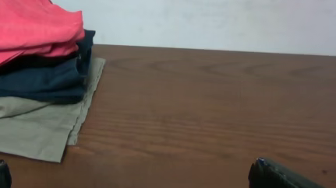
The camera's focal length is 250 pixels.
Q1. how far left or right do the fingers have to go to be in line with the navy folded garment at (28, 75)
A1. 137 millimetres to the left

